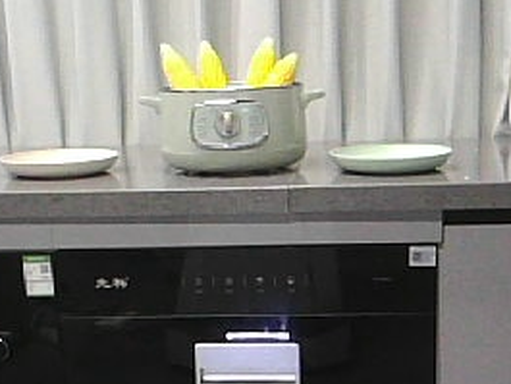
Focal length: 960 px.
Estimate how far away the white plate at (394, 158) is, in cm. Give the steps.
Physical size ≈ 17.7 cm
Opposite edges: (332, 158), (446, 158)
Apparent size = 446 - 332 = 114 px
Depth = focal length · physical size / apparent size = 960 · 17.7 / 114 = 149.1 cm
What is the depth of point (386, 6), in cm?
190.6
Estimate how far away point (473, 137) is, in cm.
197.3
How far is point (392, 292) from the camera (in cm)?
144.7
